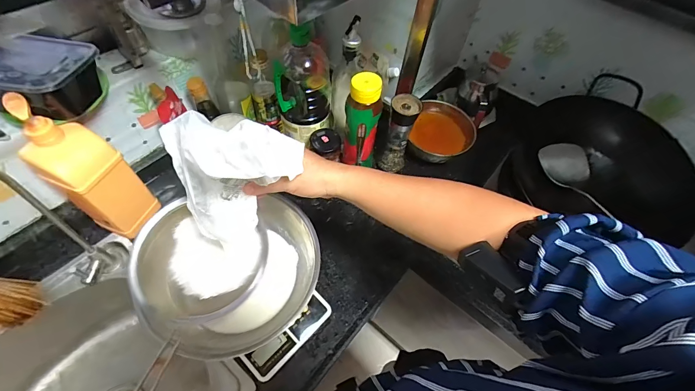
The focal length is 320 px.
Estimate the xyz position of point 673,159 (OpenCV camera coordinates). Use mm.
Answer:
(582, -64, 576)

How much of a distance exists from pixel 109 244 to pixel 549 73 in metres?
1.029

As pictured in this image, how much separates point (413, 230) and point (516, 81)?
0.708 m

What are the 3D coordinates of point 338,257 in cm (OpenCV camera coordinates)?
(-1.7, 12.1, 63.0)

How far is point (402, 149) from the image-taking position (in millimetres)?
708

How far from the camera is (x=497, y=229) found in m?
0.330

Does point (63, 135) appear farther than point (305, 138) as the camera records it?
No

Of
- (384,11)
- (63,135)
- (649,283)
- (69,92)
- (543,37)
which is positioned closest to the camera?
(649,283)

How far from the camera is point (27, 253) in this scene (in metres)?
0.568

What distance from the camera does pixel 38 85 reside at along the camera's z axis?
0.421 meters

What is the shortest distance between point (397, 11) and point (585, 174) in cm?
50.6

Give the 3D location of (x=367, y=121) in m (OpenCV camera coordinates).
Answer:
(0.036, -0.132, 0.574)

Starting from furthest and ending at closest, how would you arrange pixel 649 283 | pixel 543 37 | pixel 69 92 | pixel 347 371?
pixel 347 371, pixel 543 37, pixel 69 92, pixel 649 283

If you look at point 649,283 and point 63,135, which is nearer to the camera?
point 649,283

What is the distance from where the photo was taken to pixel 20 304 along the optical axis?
420 mm

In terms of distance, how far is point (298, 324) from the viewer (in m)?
0.540

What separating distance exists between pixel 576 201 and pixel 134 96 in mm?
847

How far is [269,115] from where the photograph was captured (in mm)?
697

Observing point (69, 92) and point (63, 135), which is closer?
point (63, 135)

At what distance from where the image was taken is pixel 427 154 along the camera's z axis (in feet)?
2.362

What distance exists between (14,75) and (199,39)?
0.905 feet

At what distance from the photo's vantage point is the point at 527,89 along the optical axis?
0.854 meters

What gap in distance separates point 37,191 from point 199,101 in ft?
1.015
